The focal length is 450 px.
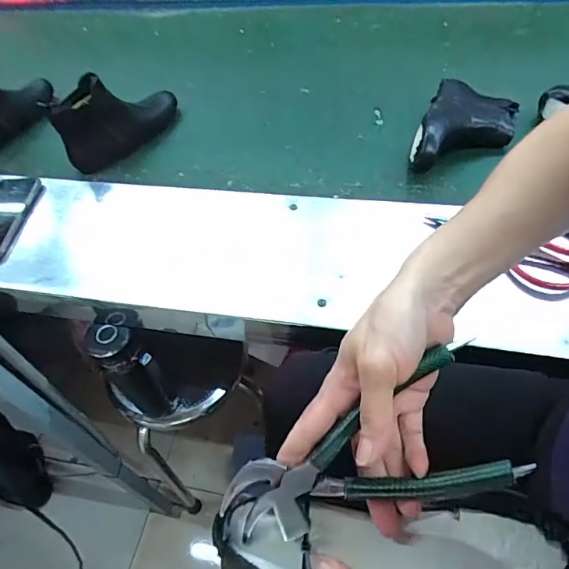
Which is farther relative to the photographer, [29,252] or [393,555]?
[29,252]

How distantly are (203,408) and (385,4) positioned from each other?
1030mm

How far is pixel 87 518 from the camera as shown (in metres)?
1.136

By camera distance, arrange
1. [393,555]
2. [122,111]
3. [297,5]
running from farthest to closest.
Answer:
[297,5] → [122,111] → [393,555]

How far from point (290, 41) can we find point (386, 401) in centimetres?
102.8

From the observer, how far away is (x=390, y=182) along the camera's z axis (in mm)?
726

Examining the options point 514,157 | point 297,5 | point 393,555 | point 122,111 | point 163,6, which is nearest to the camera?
point 393,555

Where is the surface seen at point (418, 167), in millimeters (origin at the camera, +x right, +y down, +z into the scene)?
(212, -183, 702)

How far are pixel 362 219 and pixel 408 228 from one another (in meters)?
0.068

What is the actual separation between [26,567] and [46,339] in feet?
1.836

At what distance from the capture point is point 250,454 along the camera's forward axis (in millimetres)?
987

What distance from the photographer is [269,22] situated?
1.097 m

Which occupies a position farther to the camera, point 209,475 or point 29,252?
point 209,475

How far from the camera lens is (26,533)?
3.731 feet

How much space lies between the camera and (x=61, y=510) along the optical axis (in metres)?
1.144

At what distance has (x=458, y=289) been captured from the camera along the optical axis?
299mm

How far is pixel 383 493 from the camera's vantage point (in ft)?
0.919

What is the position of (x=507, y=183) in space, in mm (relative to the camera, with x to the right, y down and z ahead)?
(158, -72, 316)

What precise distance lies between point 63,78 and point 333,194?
0.772 meters

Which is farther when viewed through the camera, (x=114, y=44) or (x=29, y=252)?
(x=114, y=44)

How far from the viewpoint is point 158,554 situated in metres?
1.250

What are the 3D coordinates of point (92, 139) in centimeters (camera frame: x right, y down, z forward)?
(-33.1, -25.0, 76.8)

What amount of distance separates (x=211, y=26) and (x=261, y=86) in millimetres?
301
